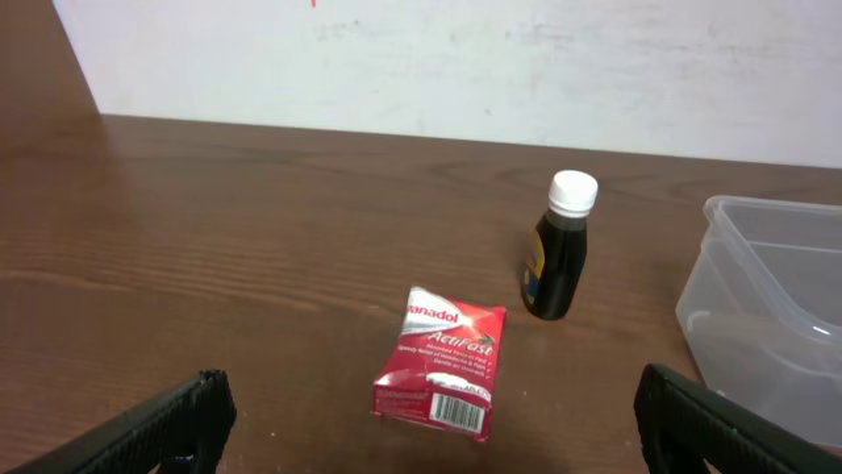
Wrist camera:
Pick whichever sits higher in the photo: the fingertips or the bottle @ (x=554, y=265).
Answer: the bottle @ (x=554, y=265)
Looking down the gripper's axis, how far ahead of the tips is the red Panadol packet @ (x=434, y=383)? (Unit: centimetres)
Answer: ~10.9 centimetres
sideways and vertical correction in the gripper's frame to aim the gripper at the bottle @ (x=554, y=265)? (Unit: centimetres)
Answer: 9.1 centimetres right, 7.5 centimetres down
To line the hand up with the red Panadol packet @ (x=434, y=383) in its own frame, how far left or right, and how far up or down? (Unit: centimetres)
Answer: 0.7 centimetres right, 10.7 centimetres down
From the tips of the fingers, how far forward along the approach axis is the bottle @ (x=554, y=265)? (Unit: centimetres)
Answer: ~18.7 centimetres
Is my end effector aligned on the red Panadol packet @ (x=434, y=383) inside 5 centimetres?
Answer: no
